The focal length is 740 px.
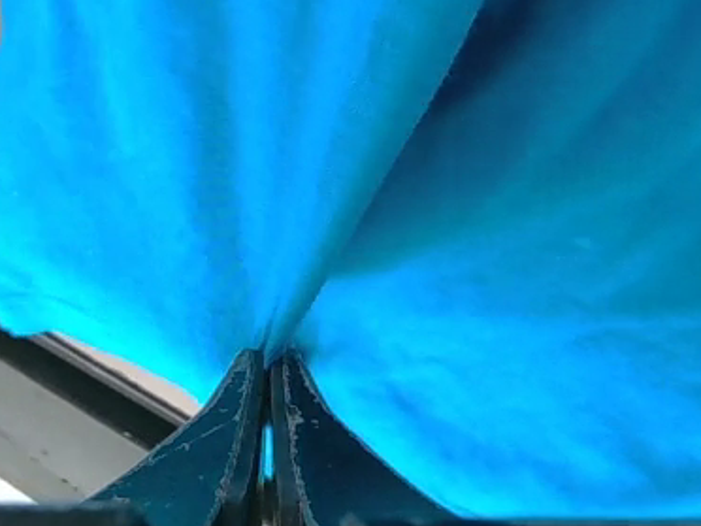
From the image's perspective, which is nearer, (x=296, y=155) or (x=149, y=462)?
(x=149, y=462)

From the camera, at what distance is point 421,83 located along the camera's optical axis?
127 mm

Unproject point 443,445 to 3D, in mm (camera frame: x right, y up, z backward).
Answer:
(22, -44, -181)

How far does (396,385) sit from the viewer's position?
17.9 cm

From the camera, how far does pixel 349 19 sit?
0.131m

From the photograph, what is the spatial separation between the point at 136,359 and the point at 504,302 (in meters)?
0.114

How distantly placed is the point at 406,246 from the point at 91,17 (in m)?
0.084

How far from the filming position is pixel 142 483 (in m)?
0.080

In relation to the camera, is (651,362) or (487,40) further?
(651,362)

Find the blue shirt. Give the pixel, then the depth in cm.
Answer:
[253,31], 14.1 cm

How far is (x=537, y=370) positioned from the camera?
6.21 inches

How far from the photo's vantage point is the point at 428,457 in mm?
185

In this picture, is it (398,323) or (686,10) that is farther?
(398,323)

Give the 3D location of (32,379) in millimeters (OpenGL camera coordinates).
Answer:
(-131, -48, -293)

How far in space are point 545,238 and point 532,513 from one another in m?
0.075

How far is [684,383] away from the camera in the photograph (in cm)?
14.2

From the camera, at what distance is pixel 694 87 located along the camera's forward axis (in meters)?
0.114

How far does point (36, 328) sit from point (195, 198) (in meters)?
0.093
